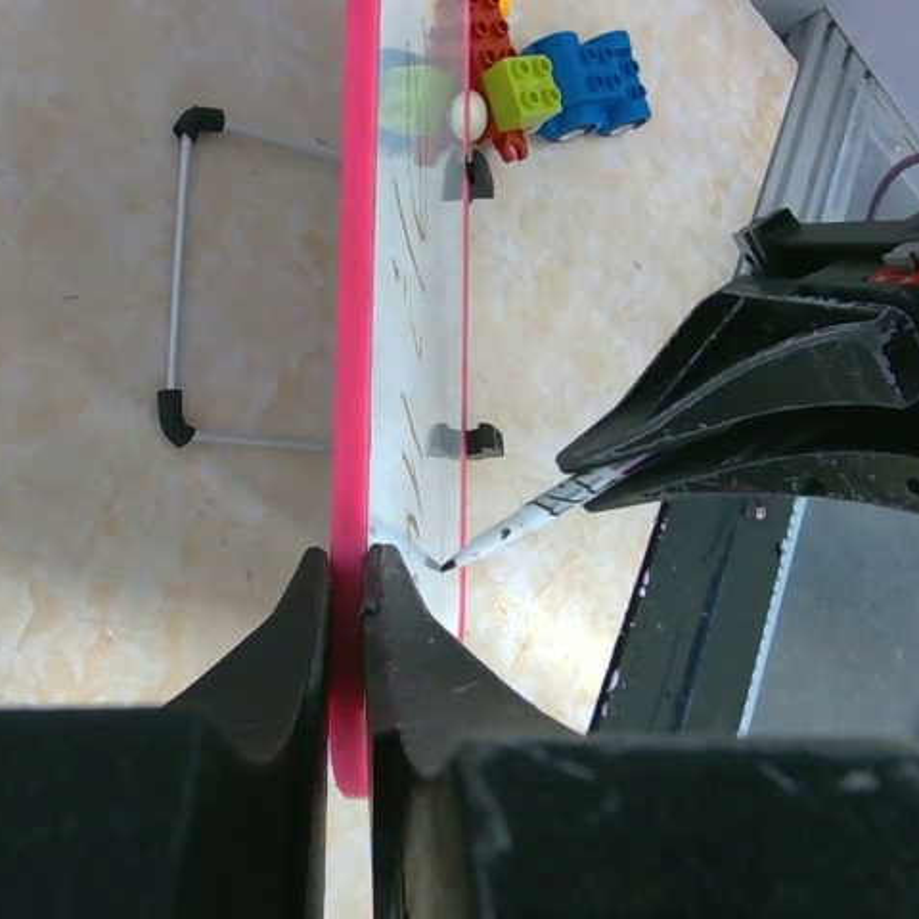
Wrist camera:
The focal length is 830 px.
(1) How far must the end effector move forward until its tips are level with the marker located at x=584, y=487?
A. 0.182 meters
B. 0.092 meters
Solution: B.
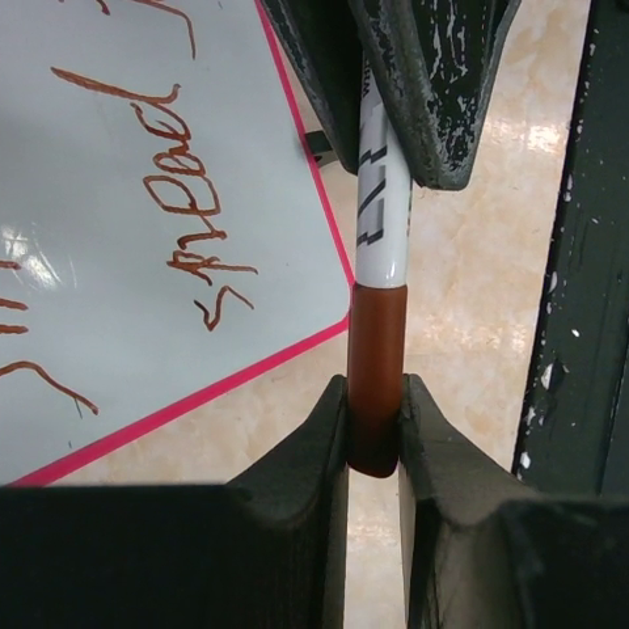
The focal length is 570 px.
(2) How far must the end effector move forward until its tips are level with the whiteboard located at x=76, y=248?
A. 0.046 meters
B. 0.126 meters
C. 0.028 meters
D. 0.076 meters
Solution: D.
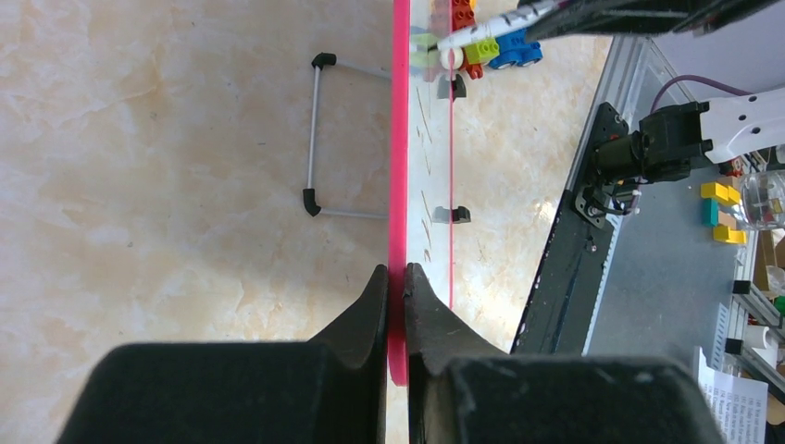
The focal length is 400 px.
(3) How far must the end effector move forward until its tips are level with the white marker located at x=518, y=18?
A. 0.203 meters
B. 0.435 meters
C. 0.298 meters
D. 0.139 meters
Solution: D.
